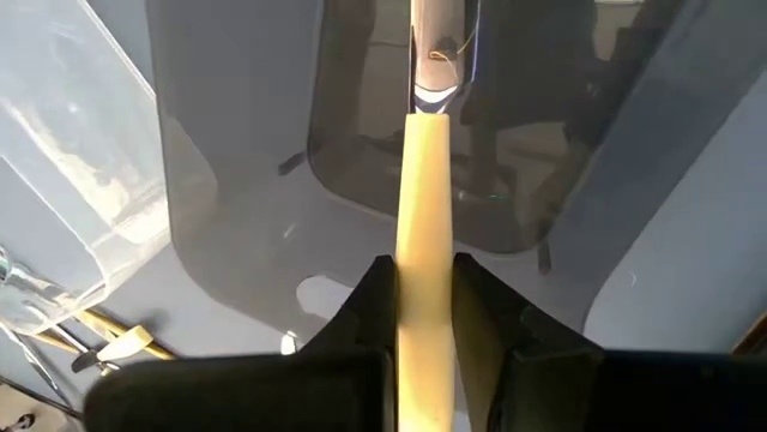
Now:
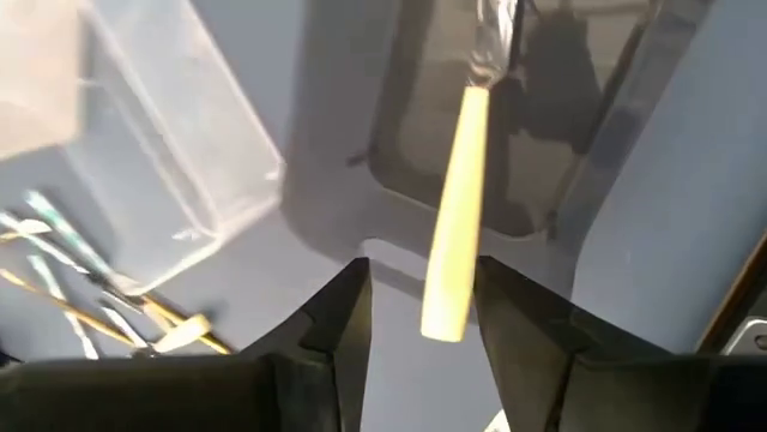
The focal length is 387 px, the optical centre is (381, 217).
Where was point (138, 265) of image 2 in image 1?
[63, 274]
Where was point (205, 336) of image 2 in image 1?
[149, 345]
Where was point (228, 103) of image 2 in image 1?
[124, 87]
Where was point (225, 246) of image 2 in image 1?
[156, 256]
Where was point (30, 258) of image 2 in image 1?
out of view
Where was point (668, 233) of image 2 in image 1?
[690, 255]
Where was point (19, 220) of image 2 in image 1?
out of view
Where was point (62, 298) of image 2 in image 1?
out of view
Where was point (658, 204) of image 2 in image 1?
[682, 221]
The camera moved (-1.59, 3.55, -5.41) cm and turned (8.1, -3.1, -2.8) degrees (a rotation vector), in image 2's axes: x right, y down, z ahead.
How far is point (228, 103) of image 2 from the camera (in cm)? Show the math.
Same point in image 1: (124, 87)
Lens distortion: small
Without the rotation = (124, 87) rotated by (-8.1, 3.1, 2.8) degrees = (167, 138)
Shift in x = 167 − 228 = -61 px
Pixels from centre = 167 − 381 = -214 px
Depth = (focal length × move right − pixels from centre × move ahead) ÷ shift = (387 × (-1.59) − (-214) × (-5.41)) ÷ (-61) = (-615.33 − 1157.74) ÷ (-61) = -1773.07 ÷ (-61) = 29.1 cm
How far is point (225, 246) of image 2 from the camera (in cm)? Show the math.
Same point in image 1: (156, 256)
Lens distortion: small
Without the rotation = (156, 256) rotated by (-8.1, 3.1, 2.8) degrees = (176, 300)
Shift in y = 300 − 246 = 54 px
Pixels from centre = 300 − 217 = 83 px
Depth = (focal length × move down − pixels from centre × move ahead) ÷ shift = (387 × 3.55 − 83 × (-5.41)) ÷ 54 = (1373.85 − (-449.03)) ÷ 54 = 1822.88 ÷ 54 = 33.8 cm
